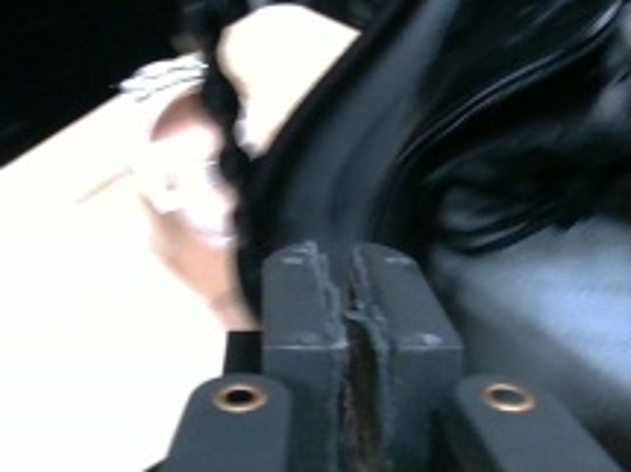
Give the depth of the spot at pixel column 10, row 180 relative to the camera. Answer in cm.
Roughly 44 centimeters.

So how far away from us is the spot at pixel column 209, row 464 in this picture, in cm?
Roughly 6 centimeters.

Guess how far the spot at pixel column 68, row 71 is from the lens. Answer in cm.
Roughly 110 centimeters.

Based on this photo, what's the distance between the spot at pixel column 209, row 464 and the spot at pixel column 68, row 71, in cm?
Roughly 116 centimeters.

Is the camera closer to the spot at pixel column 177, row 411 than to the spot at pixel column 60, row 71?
Yes.

